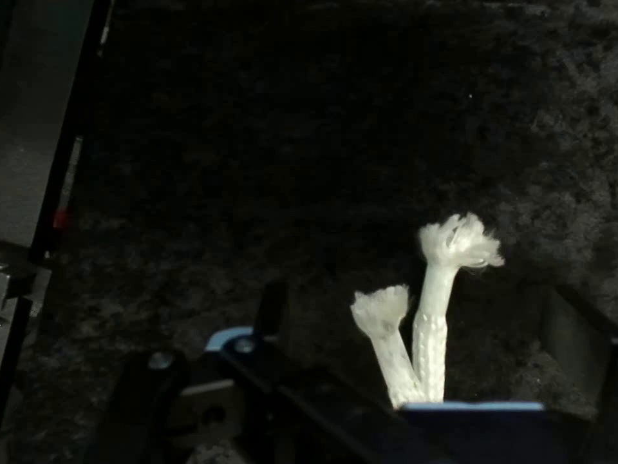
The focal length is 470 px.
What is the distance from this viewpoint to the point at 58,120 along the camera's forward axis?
10.67 inches

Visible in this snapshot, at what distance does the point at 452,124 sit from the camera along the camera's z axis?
19.2 centimetres

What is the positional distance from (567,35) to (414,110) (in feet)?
0.216

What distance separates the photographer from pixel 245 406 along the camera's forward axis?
0.114 m

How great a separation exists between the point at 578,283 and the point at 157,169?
185mm

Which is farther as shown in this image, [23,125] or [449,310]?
[23,125]

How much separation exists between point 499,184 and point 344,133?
0.068 m

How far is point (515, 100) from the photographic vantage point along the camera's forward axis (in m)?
0.188

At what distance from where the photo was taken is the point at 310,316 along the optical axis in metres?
0.206

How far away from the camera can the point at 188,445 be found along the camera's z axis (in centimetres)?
11.0

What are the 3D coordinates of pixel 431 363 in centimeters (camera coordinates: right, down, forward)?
(5.0, 5.4, 19.1)

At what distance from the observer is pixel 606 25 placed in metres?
0.182

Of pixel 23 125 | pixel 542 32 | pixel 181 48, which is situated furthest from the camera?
pixel 23 125

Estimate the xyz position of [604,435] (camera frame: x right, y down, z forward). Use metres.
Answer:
(0.048, 0.033, 0.075)

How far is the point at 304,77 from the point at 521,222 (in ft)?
0.355

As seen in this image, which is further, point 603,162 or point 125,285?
point 125,285

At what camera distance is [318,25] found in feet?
0.645

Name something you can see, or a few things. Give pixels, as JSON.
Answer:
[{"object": "white rope", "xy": [430, 342]}]
